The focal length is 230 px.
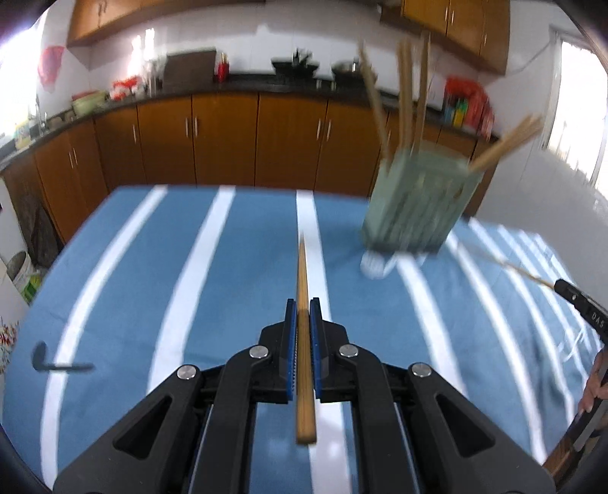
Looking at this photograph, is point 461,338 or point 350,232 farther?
point 350,232

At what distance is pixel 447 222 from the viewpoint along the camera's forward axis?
11.12 inches

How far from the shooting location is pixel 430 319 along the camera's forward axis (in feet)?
0.762

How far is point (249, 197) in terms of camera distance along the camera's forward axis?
14.67 inches

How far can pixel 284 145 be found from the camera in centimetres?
127.0

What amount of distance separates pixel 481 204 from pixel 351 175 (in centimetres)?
133.7

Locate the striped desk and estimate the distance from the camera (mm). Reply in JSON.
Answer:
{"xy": [160, 266], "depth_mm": 238}

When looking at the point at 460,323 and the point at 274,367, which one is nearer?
the point at 274,367

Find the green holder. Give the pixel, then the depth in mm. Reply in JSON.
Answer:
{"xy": [414, 205], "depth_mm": 261}

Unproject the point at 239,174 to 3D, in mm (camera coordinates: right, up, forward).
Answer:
(-393, 446, 1356)

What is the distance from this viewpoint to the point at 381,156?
136.2 cm

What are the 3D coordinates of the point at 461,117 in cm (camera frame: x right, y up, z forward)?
(135.4, 110.5, 143.5)

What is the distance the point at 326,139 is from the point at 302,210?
3.544 ft

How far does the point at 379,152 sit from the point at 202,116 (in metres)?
1.084

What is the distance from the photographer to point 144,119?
1001mm

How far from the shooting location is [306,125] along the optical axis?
1.199 m

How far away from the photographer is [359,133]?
1.252 metres

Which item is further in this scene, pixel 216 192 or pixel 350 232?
pixel 216 192

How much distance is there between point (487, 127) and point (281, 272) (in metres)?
2.058
